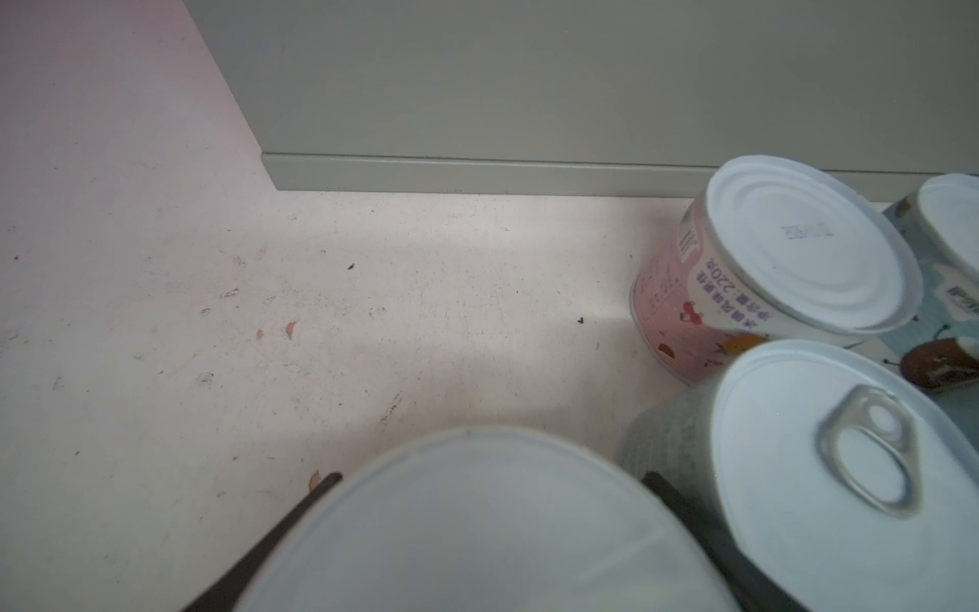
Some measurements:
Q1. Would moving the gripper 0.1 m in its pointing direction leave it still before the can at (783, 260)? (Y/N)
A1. N

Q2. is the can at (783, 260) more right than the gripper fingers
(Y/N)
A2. Y

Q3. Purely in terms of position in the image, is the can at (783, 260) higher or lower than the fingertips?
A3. higher

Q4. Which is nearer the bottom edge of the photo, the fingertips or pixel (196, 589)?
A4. pixel (196, 589)

